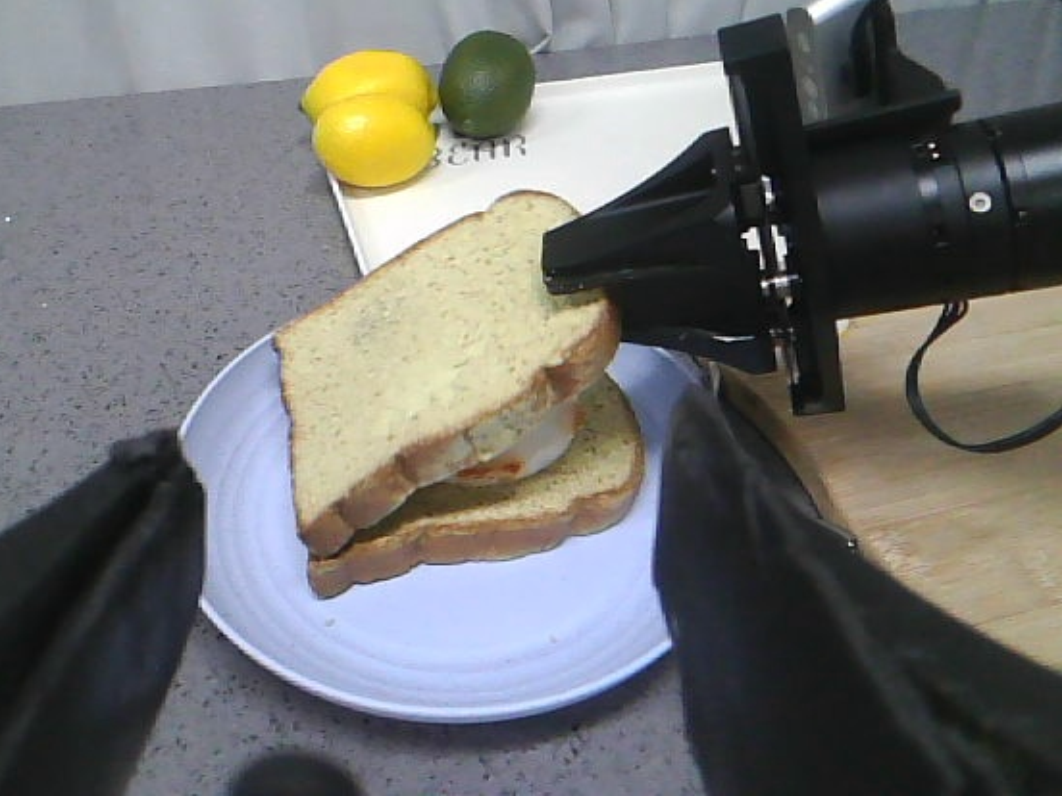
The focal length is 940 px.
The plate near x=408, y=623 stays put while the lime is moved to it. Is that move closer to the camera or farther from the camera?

Closer.

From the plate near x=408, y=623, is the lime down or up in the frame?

Up.

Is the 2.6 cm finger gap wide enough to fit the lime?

No.

